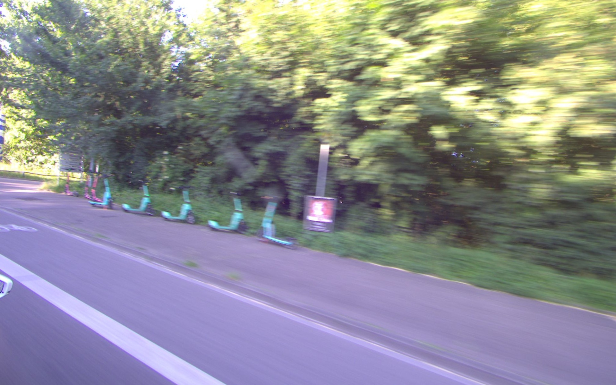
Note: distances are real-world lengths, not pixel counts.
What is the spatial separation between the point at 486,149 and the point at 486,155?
281 millimetres

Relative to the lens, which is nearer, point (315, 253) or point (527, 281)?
point (527, 281)

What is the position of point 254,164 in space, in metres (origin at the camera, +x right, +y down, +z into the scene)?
(-2.08, -1.35, 11.94)

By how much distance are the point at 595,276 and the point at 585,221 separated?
134 centimetres

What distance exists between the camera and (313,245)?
813 centimetres

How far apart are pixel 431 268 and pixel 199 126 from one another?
10.8 metres

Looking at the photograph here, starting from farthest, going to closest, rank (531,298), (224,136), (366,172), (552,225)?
(224,136) > (366,172) > (552,225) > (531,298)

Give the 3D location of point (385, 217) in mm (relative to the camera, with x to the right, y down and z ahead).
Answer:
(2284, 462, 9501)

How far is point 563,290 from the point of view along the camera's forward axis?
5.74 metres

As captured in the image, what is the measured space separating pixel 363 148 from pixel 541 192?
3737 millimetres

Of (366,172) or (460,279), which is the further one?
(366,172)

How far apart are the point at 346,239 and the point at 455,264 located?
2486 millimetres

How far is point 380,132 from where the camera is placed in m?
7.26

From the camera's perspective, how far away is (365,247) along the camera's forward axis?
7.33m

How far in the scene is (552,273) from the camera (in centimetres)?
635

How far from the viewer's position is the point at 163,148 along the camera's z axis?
46.8 feet

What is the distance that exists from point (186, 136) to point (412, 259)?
11062 millimetres

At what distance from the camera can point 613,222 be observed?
19.6 feet

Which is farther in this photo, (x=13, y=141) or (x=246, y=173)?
(x=13, y=141)

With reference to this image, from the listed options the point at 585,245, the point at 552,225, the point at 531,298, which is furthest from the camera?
the point at 552,225

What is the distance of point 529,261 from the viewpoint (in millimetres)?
6566

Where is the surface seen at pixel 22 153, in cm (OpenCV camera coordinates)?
(-2601, -417, 2875)

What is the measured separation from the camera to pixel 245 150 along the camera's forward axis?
12.4m
